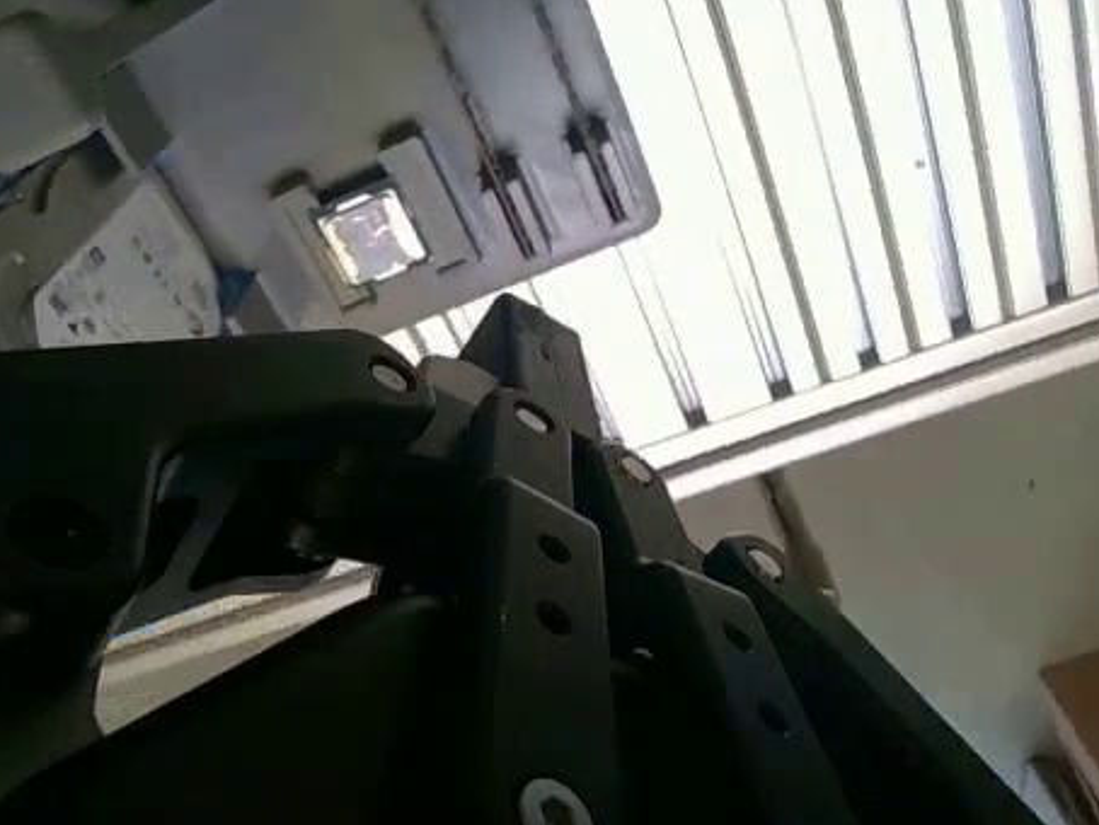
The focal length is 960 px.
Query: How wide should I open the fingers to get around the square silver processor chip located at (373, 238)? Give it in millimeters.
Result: That'd be about 35 mm.
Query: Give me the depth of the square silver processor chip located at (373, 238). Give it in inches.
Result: 14.4 in or so.
